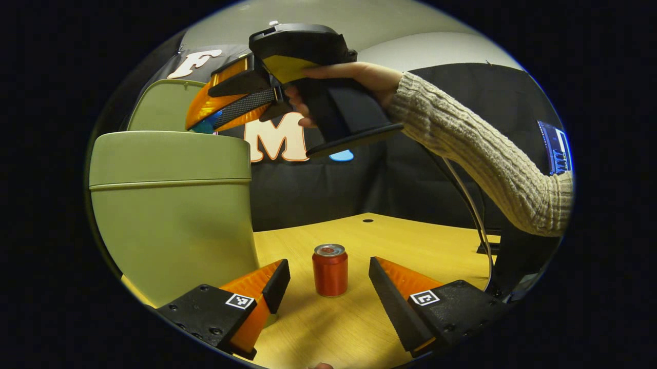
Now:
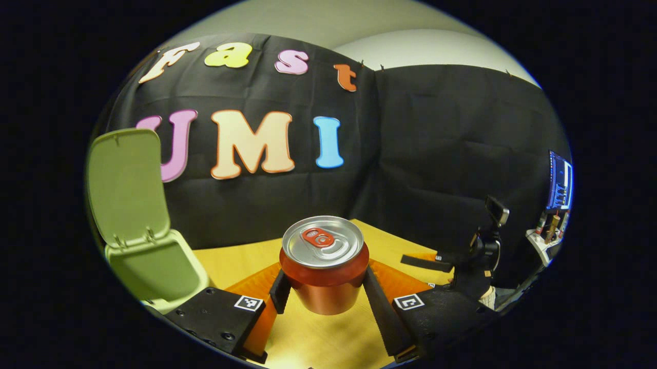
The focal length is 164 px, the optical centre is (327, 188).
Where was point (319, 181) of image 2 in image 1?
[333, 173]
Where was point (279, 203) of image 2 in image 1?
[297, 190]
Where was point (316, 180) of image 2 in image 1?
[330, 172]
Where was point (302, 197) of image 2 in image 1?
[317, 186]
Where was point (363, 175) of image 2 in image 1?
[373, 170]
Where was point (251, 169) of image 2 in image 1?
[272, 156]
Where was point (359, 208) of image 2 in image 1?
[372, 201]
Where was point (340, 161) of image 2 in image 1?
[350, 155]
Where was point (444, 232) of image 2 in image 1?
[456, 219]
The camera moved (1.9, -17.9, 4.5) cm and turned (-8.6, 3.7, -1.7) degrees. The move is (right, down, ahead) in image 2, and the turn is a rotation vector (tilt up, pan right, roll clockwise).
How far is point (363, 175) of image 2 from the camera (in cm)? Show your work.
In image 1: (373, 170)
Lens distortion: small
With the camera's turn undone = (373, 170) rotated by (8.6, -3.7, 1.7) degrees = (364, 146)
Parallax in y = 146 - 175 = -29 px
Pixels from centre = 146 - 188 = -42 px
Depth = (focal length · move down - pixels from centre · move ahead) / parallax = (164 · (-17.9) - (-42) · 4.5) / (-29) = (-2935.6 - (-189)) / (-29) = -2746.6 / (-29) = 94.7 cm
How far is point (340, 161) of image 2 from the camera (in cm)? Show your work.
In image 1: (350, 155)
Lens distortion: small
With the camera's turn undone = (350, 155) rotated by (8.6, -3.7, 1.7) degrees = (341, 129)
Parallax in y = 129 - 161 = -32 px
Pixels from centre = 129 - 188 = -59 px
Depth = (focal length · move down - pixels from centre · move ahead) / parallax = (164 · (-17.9) - (-59) · 4.5) / (-32) = (-2935.6 - (-265.5)) / (-32) = -2670.1 / (-32) = 83.4 cm
